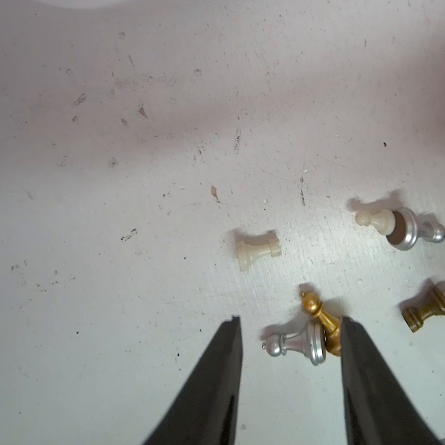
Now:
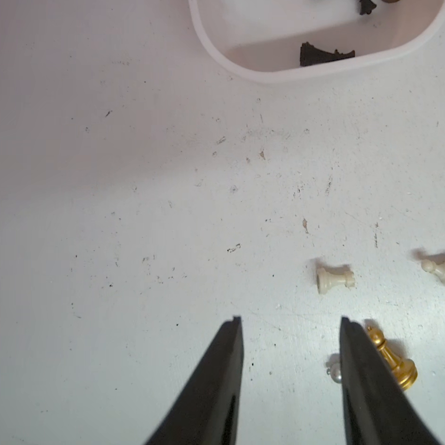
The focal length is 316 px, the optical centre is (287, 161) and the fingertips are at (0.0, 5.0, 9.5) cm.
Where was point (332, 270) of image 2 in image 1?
[254, 241]
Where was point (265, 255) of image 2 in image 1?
[171, 236]
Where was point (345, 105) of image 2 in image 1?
[244, 30]
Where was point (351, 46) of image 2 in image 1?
out of view
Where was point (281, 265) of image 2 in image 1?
[193, 245]
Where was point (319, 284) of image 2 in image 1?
[239, 259]
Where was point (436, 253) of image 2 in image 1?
[372, 200]
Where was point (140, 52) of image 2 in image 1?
out of view
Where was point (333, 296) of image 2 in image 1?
[260, 267]
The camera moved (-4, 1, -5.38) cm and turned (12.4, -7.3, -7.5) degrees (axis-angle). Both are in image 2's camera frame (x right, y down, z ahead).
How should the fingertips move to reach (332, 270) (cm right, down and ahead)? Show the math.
In image 1: (254, 241)
Lens distortion: small
With the camera's turn undone = (254, 241) rotated by (-12.4, 7.3, 7.5) degrees = (278, 315)
Parallax in x = 278 - 332 = -54 px
Pixels from centre = 278 - 287 = -9 px
Depth = (focal length * move right - pixels from centre * move ahead) / parallax = (316 * (-4) - (-9) * (-5.38)) / (-54) = (-1264 - 48.42) / (-54) = -1312.42 / (-54) = 24.3 cm
Right of the camera: about 3.4 cm
Down from the camera: about 7.9 cm
From the fingertips = (right, down, depth) - fingertips = (3.4, 7.9, 24.3) - (0.0, 5.0, 9.5) = (3.4, 2.9, 14.8) cm
Is that point where the fingertips would close? no
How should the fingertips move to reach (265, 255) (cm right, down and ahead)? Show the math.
In image 1: (171, 236)
Lens distortion: small
With the camera's turn undone = (171, 236) rotated by (-12.4, 7.3, 7.5) degrees = (195, 294)
Parallax in x = 195 - 265 = -70 px
Pixels from centre = 195 - 287 = -92 px
Depth = (focal length * move right - pixels from centre * move ahead) / parallax = (316 * (-4) - (-92) * (-5.38)) / (-70) = (-1264 - 494.96) / (-70) = -1758.96 / (-70) = 25.1 cm
Right of the camera: about -1.8 cm
Down from the camera: about 7.0 cm
From the fingertips = (right, down, depth) - fingertips = (-1.8, 7.0, 25.1) - (0.0, 5.0, 9.5) = (-1.8, 2.0, 15.6) cm
Is that point where the fingertips would close? no
